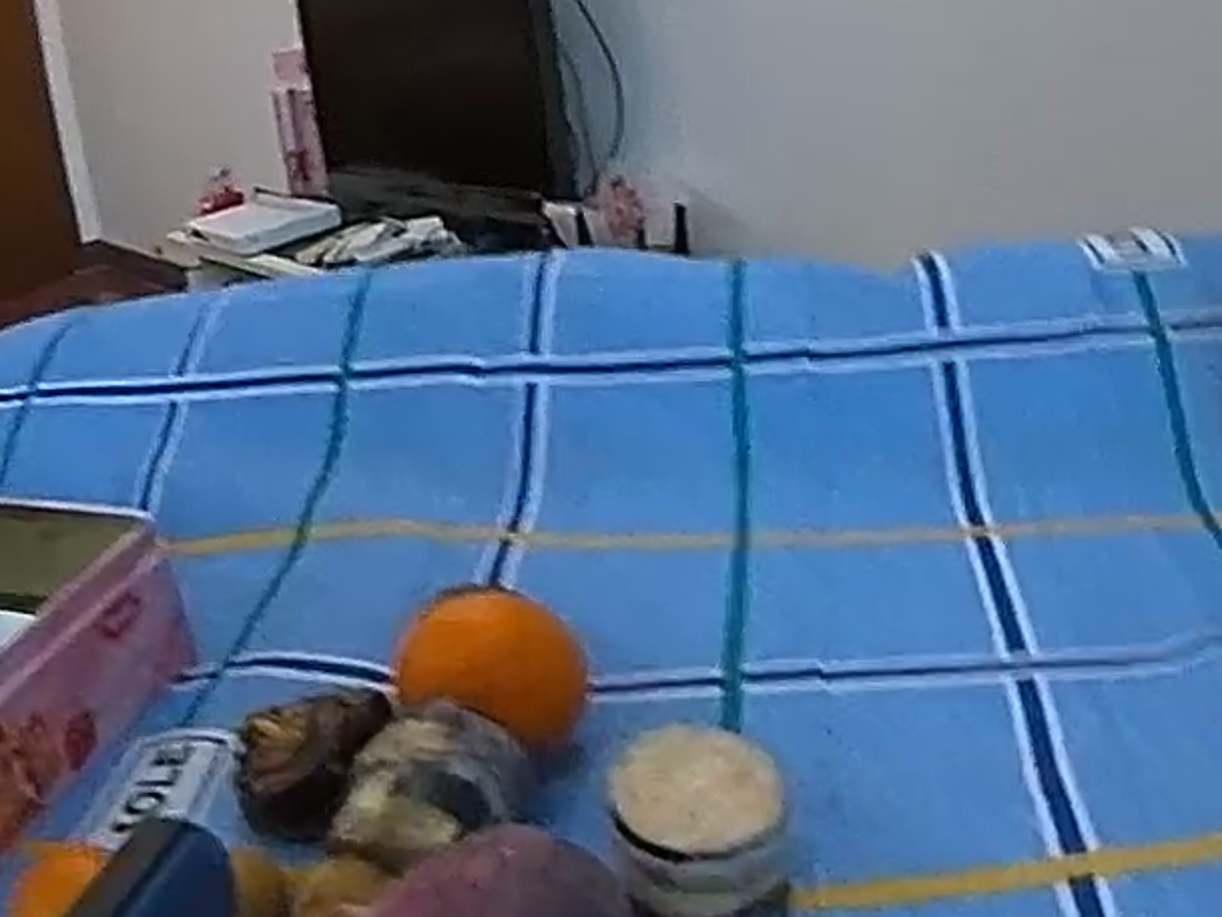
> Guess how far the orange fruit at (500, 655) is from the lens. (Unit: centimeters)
28.3 centimeters
